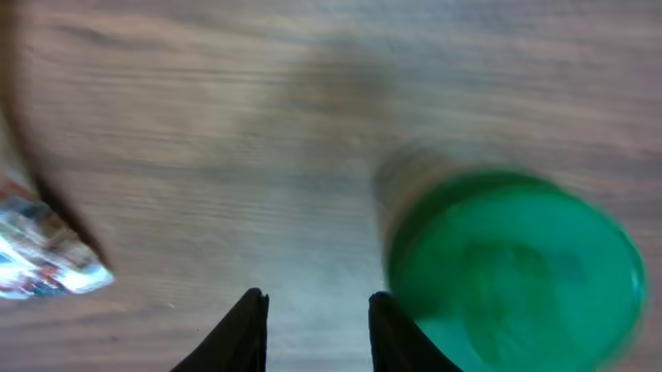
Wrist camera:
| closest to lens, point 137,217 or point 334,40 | point 334,40 |
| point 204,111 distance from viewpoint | 16.9 centimetres |
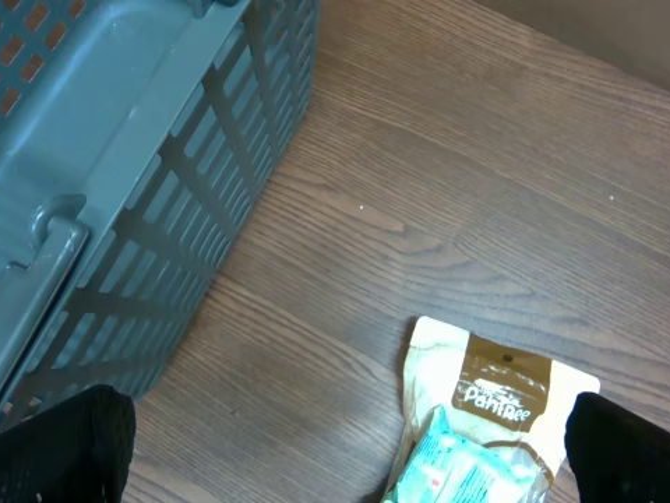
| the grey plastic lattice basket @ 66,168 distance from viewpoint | 41.5 centimetres |
